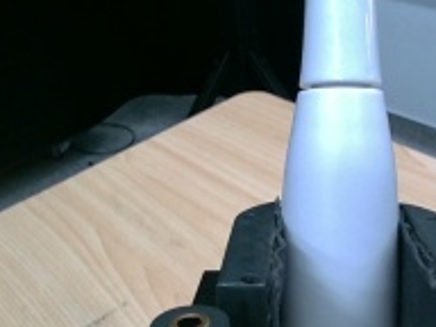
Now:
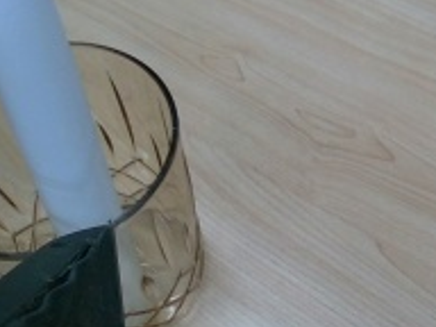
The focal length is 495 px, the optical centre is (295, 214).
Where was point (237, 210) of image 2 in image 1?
out of view
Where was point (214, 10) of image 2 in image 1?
hidden
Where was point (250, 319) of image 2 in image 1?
out of view
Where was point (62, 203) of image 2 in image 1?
out of view
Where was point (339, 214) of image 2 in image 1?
out of view
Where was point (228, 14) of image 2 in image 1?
hidden
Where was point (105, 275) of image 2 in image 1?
on the gripper
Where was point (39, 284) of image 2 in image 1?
on the gripper
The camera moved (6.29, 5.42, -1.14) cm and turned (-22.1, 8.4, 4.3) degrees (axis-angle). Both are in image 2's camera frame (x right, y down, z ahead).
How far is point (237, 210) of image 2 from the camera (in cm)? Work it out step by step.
Match in image 1: out of view, so can't triangulate
Depth by eye ≈ 24.6 cm
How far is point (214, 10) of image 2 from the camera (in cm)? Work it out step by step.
Match in image 1: hidden, so can't triangulate
Depth by eye ≈ 31.2 cm
